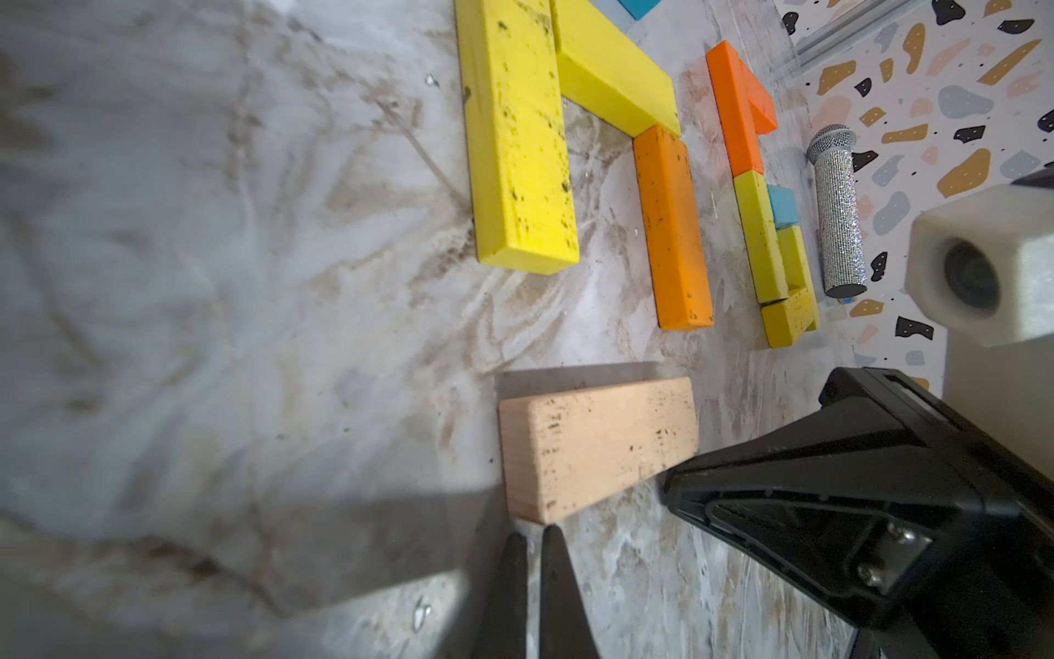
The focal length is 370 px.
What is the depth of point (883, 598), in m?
0.125
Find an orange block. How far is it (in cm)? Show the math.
Location: (672, 228)
Edge pixels: (657, 125), (688, 331)
Span in pixels = √((688 − 657)² + (331 − 125)²) = 208 px
Real span ≈ 8.9 cm
Depth = focal length × real span / span in pixels = 370 × 8.9 / 208 = 15.8 cm
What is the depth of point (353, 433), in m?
0.077
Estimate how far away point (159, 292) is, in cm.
6.0
